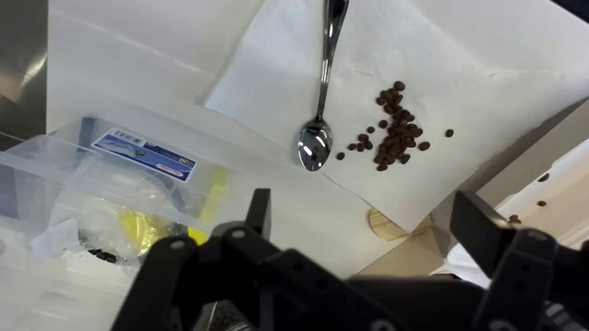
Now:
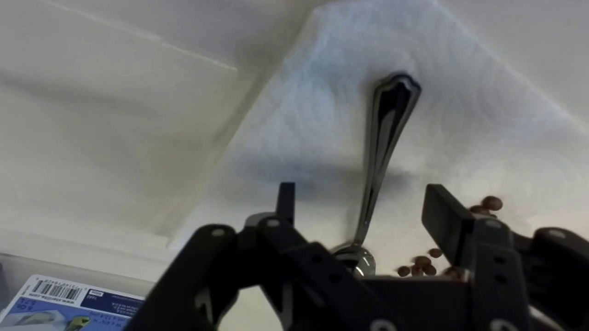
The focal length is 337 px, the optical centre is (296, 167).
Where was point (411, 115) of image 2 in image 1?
[345, 16]
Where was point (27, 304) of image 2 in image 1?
[112, 138]
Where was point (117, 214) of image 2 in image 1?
[174, 84]
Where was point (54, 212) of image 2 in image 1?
[137, 79]
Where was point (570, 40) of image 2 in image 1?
out of view
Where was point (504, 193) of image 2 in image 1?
[404, 77]
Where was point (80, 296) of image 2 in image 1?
[142, 143]
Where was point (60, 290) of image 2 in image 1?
[130, 137]
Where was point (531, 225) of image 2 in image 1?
[426, 107]
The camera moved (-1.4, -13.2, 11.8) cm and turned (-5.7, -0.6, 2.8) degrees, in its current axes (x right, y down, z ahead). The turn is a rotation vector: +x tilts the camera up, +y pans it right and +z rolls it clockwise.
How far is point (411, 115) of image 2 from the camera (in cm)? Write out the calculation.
Same point in image 1: (345, 16)
Lens distortion: small
Without the rotation = (345, 16) rotated by (5.7, 0.6, -2.8) degrees = (343, -29)
Disparity in y = -29 − 115 = -144 px
Pixels from centre = -29 − 167 = -196 px
Depth = (focal length × move down − pixels from centre × move ahead) ÷ disparity = (337 × (-13.2) − (-196) × 11.8) ÷ (-144) = (-4448.4 − (-2312.8)) ÷ (-144) = -2135.6 ÷ (-144) = 14.8 cm
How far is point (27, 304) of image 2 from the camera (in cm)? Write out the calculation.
Same point in image 1: (112, 138)
Lens distortion: small
Without the rotation = (112, 138) rotated by (5.7, 0.6, -2.8) degrees = (112, 113)
Disparity in y = 113 − 304 = -191 px
Pixels from centre = 113 − 167 = -54 px
Depth = (focal length × move down − pixels from centre × move ahead) ÷ disparity = (337 × (-13.2) − (-54) × 11.8) ÷ (-191) = (-4448.4 − (-637.2)) ÷ (-191) = -3811.2 ÷ (-191) = 20.0 cm
